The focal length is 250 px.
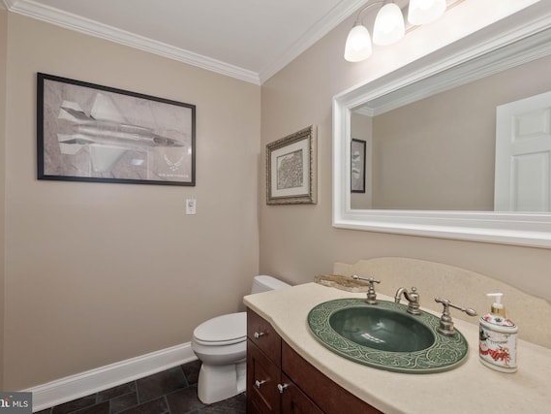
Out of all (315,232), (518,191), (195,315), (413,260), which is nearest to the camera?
(518,191)

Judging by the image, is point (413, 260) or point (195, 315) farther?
point (195, 315)

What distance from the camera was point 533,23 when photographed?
0.81 meters

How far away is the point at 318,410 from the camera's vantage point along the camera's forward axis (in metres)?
0.73

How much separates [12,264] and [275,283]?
160 cm

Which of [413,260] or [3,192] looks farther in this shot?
[3,192]

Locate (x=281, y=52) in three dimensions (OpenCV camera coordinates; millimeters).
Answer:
(43, -1189, 1915)

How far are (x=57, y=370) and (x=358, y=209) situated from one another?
210cm

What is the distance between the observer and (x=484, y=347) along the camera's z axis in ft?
2.26

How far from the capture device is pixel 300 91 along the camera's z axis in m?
1.79

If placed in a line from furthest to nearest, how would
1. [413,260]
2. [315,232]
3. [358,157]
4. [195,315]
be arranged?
[195,315] → [315,232] → [358,157] → [413,260]

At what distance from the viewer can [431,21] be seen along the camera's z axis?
3.22 feet

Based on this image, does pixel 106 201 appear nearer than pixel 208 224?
Yes

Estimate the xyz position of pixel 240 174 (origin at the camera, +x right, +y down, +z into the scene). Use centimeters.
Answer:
(-31, -29, 221)

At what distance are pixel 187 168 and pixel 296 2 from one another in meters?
1.31

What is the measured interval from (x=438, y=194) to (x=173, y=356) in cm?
208

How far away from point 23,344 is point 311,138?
217 cm

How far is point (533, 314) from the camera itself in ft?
2.58

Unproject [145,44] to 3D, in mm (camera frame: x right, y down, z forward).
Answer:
(-938, -1173, 1784)

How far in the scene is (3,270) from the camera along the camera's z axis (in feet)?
4.63

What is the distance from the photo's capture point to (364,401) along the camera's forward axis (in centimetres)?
59

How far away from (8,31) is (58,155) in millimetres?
726

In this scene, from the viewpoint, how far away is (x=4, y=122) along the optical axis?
141 centimetres
